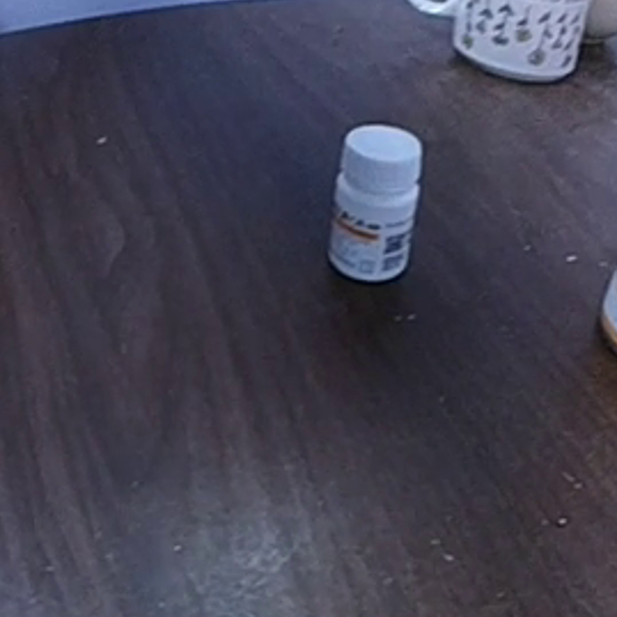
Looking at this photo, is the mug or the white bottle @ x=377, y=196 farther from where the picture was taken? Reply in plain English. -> The mug.
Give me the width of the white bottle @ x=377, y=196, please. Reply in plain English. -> That'd be about 31 mm.
